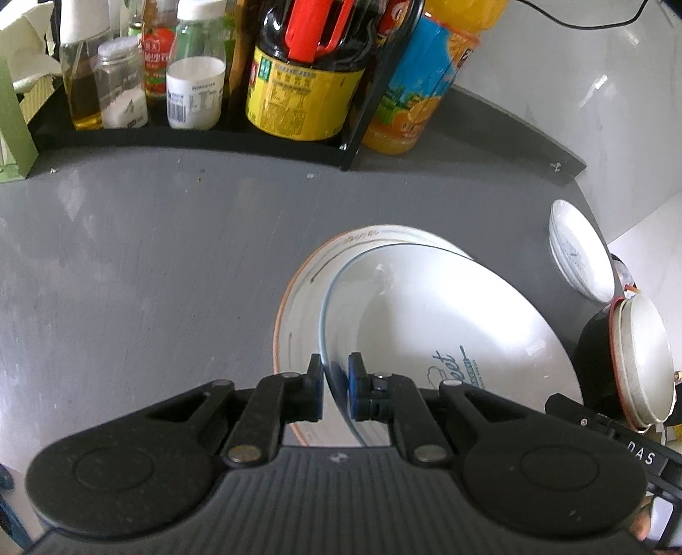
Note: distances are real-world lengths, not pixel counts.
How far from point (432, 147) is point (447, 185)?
Around 6.8 centimeters.
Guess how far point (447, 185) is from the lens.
It's about 35.5 centimeters away.
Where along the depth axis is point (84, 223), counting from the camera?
Roughly 19.8 centimeters from the viewpoint.
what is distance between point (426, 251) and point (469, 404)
15.5 centimeters or so.
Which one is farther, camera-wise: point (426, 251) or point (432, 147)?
It would be point (432, 147).
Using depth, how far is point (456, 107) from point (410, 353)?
That's roughly 43.5 centimeters.
